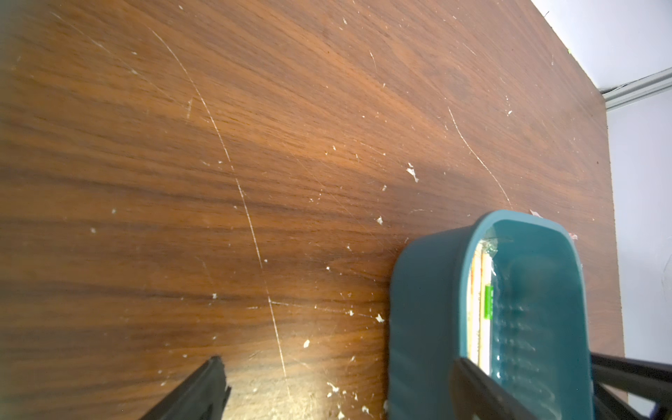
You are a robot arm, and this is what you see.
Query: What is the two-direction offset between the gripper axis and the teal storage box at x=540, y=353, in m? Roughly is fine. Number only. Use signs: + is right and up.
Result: 0.17, -0.09
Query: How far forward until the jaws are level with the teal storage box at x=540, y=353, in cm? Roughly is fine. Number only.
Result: 7
